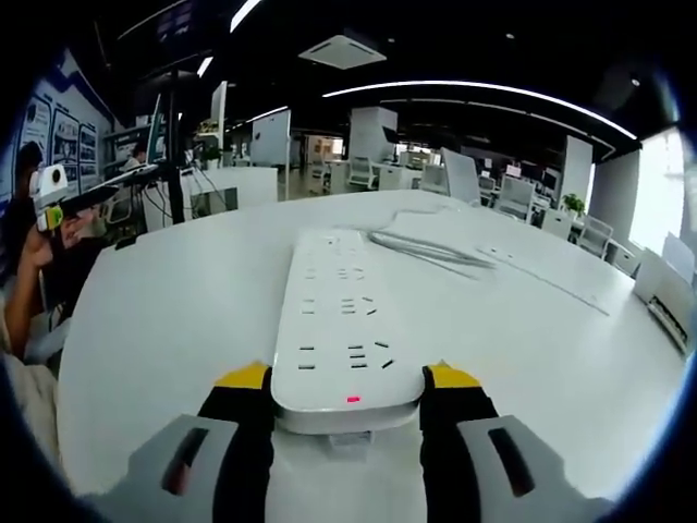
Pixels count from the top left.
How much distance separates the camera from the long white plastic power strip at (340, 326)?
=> 4.7 in or so.
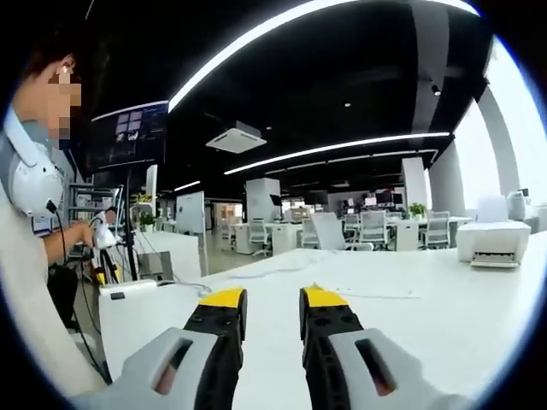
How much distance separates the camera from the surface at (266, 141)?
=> 140.3 in or so.
